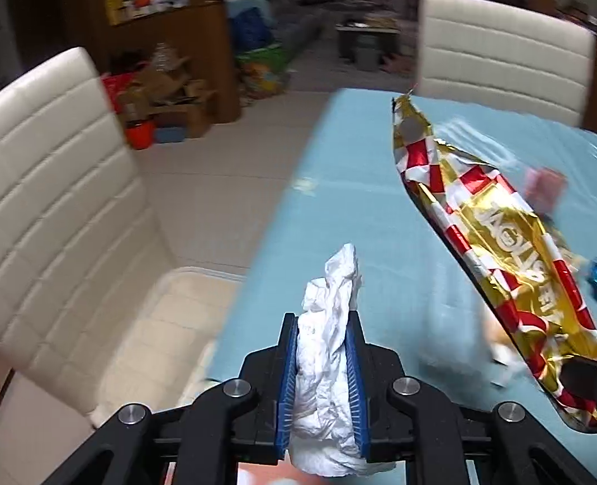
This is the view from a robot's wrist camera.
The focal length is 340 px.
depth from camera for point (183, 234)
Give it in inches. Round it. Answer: Somewhere near 59 in.
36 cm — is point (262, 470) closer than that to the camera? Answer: yep
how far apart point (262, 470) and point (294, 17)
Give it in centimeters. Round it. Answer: It comes to 439 cm.
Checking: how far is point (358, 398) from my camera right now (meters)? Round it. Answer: Estimated at 0.08 m.
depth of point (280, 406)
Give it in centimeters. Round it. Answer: 8 cm from the camera.
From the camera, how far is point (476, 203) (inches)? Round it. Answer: It's 6 in away.
